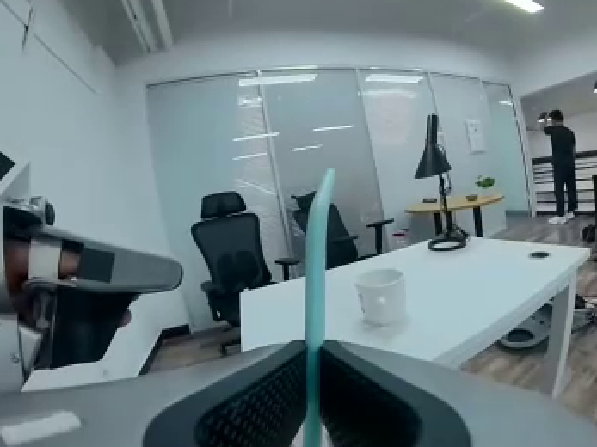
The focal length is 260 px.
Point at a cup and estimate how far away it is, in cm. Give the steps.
Pixel: (381, 294)
Edges: (360, 301), (405, 294)
Apparent span = √((405 − 360)² + (301 − 294)²) = 46 px
Real span ≈ 8.5 cm
Depth = focal length × real span ÷ apparent span = 260 × 8.5 ÷ 46 = 48.0 cm
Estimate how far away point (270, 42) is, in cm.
233.0
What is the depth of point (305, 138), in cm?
247.5
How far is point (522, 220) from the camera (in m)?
3.558
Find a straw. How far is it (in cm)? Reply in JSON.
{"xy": [313, 368], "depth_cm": 10.0}
